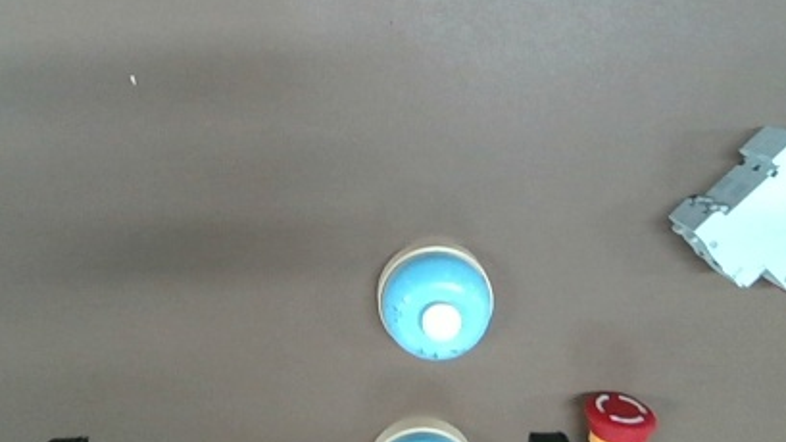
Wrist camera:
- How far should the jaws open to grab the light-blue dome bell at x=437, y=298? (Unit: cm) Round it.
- Approximately 6 centimetres.
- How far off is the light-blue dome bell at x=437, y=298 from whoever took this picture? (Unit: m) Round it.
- Approximately 0.39 metres.
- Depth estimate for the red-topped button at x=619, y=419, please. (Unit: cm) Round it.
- Approximately 41 centimetres.
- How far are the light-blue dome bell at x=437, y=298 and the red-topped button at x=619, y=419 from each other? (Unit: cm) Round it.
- Approximately 13 centimetres.
